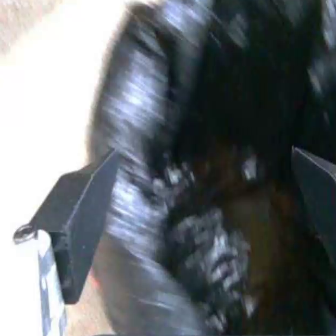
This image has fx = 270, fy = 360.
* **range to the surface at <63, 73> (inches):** 16.6
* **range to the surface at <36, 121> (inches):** 15.4
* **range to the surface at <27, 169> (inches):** 14.6
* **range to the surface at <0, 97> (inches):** 15.1
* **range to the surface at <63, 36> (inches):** 17.1
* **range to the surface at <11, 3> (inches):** 16.6
